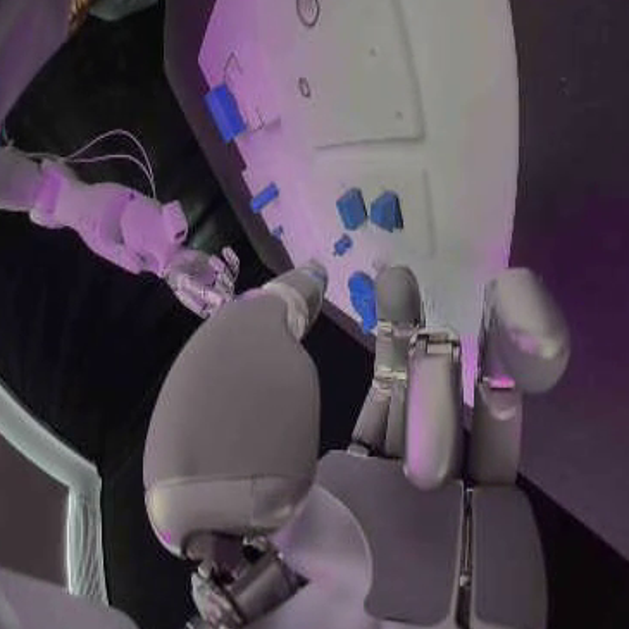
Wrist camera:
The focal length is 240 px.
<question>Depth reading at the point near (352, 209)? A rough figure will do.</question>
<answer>17 centimetres</answer>
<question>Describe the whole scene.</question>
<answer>A large grey robotic hand with rounded fingers fills the lower part of the view, in front of a pale surface where several small blue pieces are scattered. A second robotic arm and hand reach in from the left against a dark background. The scene has a purple tint in places.</answer>
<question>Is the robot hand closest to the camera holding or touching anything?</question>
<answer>It doesn't appear to be gripping anything, though a blue piece is seen near its fingertips and it's hard to tell whether they touch.</answer>
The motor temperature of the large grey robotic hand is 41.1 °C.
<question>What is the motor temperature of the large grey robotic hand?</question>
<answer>The motor temperature of the large grey robotic hand is 41.1 °C.</answer>
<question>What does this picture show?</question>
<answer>A grey robotic hand is in front of a pale surface with several small blue objects on it, and another robotic hand and arm are visible to the left.</answer>
